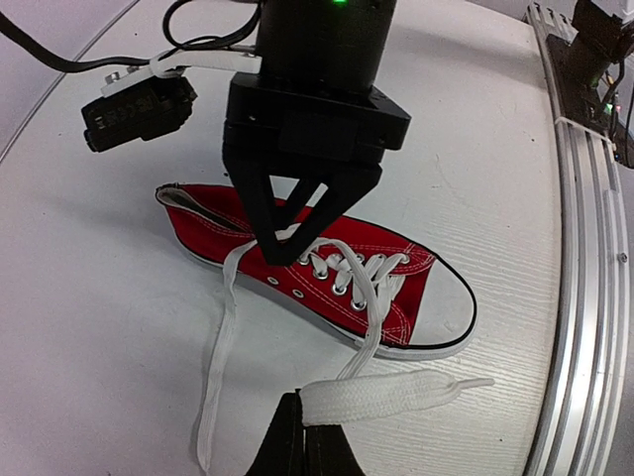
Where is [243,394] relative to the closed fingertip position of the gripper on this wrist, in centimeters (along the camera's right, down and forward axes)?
(-5.0, 7.2, 14.0)

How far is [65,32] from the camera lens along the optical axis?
41.3cm

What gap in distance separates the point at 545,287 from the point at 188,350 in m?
0.317

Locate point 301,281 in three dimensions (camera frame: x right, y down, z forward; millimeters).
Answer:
(-4, 31, 213)

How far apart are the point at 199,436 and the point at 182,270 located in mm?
139

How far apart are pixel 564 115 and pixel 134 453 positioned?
58.1cm

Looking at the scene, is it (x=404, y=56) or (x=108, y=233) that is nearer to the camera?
(x=108, y=233)

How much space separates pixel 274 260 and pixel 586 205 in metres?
0.329

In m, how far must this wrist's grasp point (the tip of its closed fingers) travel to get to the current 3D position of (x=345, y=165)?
0.096

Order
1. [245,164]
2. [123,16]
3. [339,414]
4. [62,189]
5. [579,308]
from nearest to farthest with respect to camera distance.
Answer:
[339,414] < [245,164] < [579,308] < [62,189] < [123,16]

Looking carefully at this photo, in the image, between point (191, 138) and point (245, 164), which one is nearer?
point (245, 164)

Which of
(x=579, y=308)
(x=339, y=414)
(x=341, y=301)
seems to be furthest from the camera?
(x=579, y=308)

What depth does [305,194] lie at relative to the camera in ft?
0.661

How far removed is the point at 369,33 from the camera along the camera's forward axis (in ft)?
0.389

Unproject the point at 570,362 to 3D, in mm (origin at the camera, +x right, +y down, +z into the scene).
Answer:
(227, 114, 217)

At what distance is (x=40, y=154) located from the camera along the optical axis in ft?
1.116

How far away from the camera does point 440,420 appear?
21.9cm

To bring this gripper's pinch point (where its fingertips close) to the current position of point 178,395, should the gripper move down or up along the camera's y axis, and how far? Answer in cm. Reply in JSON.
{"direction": "down", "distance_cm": 7.8}

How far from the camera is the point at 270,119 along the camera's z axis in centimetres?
12.2

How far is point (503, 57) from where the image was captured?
38.1cm

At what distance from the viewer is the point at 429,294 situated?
215mm

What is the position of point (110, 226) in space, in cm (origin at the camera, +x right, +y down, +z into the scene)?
(-19.5, -0.5, 29.4)

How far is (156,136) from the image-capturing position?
14.6cm

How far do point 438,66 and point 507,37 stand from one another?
0.594 feet

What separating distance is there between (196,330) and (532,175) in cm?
36.1

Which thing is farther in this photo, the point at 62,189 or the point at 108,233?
the point at 62,189

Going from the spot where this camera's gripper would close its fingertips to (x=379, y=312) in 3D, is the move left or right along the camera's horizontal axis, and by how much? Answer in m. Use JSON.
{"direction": "right", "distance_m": 0.045}
